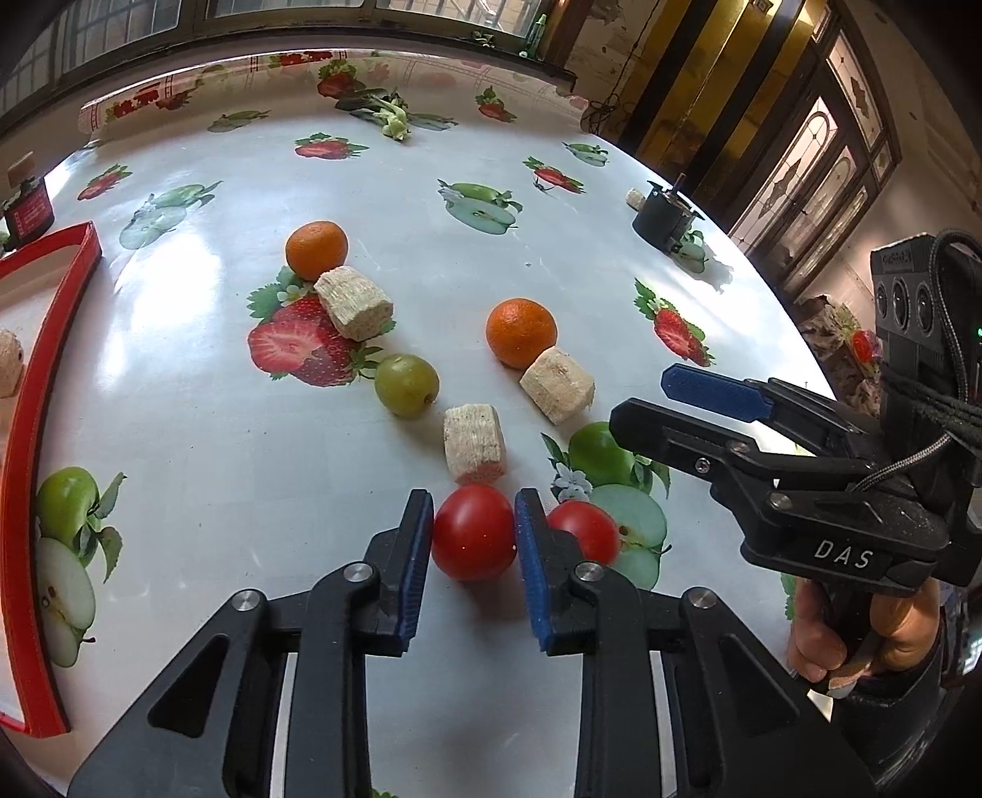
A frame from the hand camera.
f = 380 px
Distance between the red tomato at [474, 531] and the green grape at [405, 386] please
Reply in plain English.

About 63 mm, straight-line.

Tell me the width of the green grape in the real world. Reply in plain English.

Approximately 28 mm.

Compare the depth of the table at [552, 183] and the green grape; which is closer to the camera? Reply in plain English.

The green grape is in front.

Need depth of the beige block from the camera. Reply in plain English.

It's about 140 mm away.

